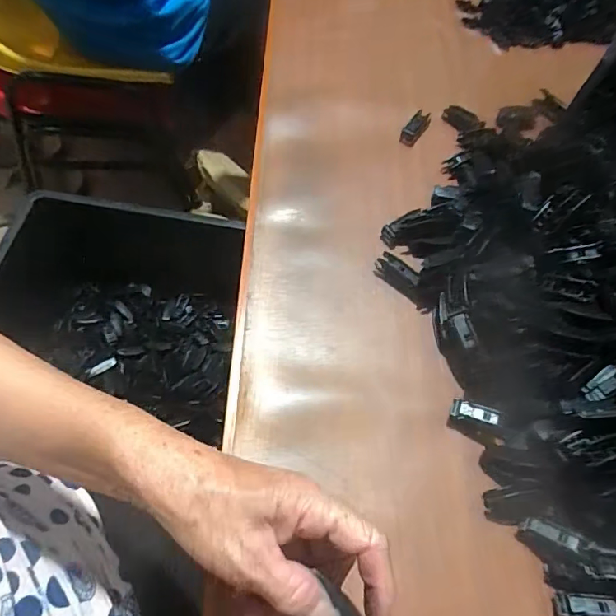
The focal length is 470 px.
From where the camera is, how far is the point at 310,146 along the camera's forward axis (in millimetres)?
506

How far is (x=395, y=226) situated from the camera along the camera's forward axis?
0.449 m

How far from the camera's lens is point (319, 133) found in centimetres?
51.8

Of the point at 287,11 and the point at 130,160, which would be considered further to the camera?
the point at 130,160

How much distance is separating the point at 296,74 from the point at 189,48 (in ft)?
1.175

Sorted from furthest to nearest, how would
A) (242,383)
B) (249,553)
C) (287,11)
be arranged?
(287,11) → (242,383) → (249,553)

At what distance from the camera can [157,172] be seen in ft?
3.220

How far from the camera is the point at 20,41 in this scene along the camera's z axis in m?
0.812

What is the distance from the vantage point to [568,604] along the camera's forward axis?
0.306 meters

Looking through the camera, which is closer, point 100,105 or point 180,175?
point 100,105

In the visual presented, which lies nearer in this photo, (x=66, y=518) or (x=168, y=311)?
(x=66, y=518)

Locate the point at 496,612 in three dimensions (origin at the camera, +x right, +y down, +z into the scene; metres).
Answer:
(0.126, 0.204, 0.312)

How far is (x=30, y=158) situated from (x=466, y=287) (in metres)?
0.956

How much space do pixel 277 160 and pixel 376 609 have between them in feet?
1.335

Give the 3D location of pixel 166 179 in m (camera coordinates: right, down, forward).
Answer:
(-0.304, -0.275, 1.003)

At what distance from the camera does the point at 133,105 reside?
0.861 metres

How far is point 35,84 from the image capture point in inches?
32.52

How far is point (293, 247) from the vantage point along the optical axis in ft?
1.450

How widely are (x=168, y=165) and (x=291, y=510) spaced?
0.887 m

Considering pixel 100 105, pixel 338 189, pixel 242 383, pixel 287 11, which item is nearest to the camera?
pixel 242 383

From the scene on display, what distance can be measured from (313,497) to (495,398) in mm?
196

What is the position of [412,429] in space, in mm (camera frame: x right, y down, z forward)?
(82, 96, 369)

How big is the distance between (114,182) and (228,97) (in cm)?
31.5
